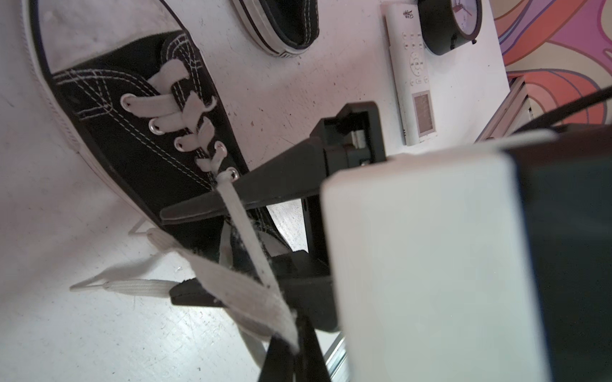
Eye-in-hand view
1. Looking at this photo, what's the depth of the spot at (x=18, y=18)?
12.0 cm.
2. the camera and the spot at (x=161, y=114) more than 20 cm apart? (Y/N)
N.
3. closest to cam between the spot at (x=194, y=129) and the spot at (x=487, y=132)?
The spot at (x=194, y=129).
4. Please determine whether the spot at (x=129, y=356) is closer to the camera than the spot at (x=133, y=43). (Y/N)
N.
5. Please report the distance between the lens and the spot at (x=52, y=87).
12.1 cm.
